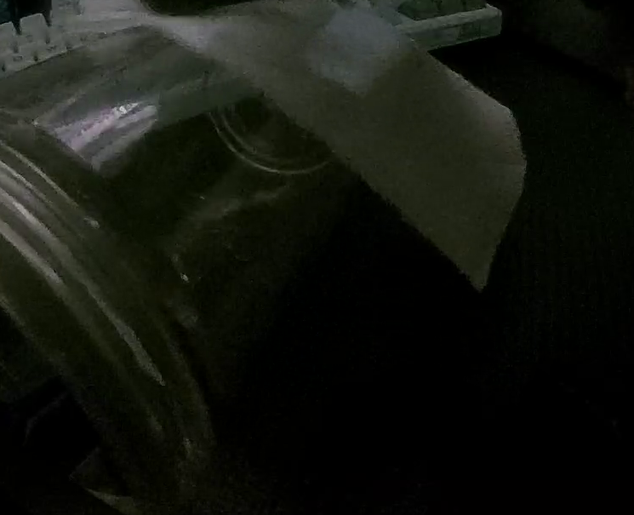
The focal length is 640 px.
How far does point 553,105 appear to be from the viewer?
0.282 meters

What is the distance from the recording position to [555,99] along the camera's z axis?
0.940ft

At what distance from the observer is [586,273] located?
188 millimetres

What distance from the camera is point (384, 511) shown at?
0.131m

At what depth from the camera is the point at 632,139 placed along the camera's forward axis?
10.04 inches

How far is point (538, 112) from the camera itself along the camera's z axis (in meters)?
0.274

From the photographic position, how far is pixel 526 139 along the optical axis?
10.08 inches
